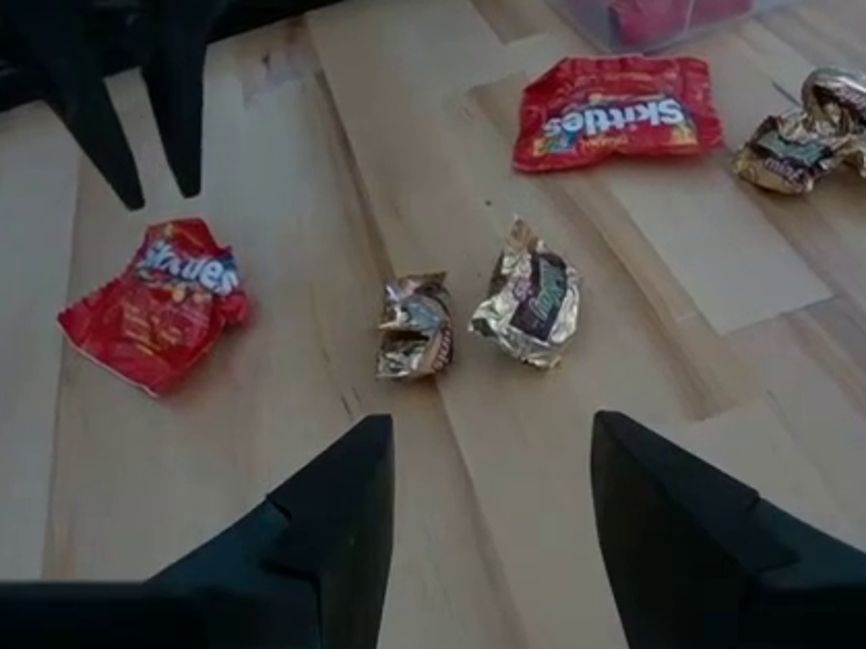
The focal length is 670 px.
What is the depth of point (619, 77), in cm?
29.6
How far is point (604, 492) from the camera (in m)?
0.094
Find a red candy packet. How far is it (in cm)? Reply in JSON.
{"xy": [147, 323], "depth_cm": 25.6}
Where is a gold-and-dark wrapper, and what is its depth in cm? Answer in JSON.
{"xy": [523, 315], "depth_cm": 21.8}
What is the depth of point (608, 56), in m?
0.322
